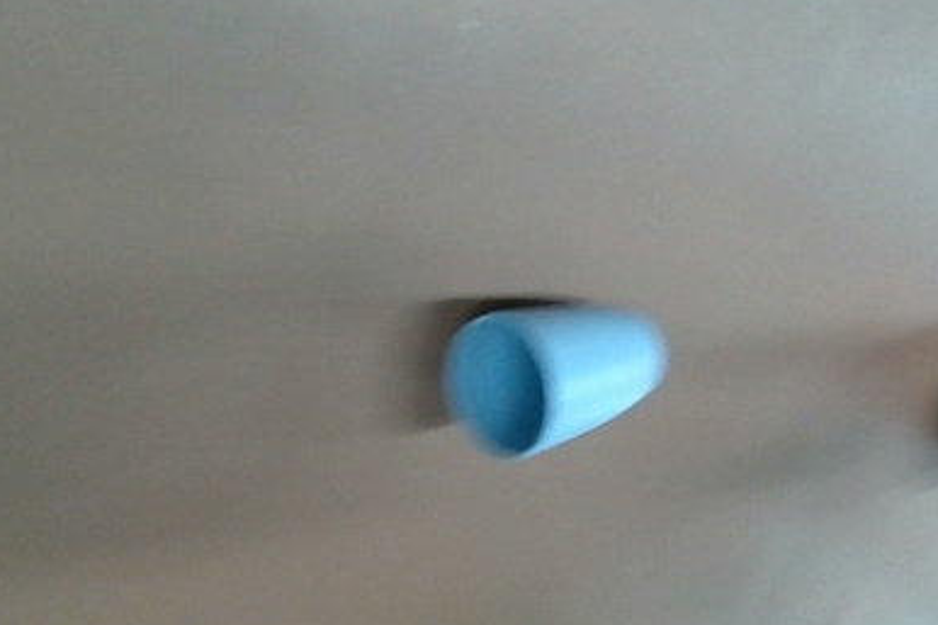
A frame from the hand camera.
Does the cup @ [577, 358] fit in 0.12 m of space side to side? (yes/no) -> Yes
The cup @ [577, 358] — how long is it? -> I make the cup @ [577, 358] about 128 mm.
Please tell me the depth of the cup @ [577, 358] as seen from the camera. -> Maybe 485 mm.
